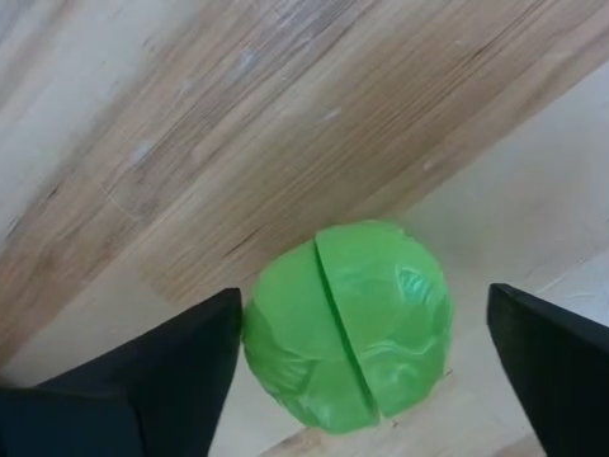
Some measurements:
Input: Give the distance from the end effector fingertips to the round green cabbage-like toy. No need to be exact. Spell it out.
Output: two centimetres
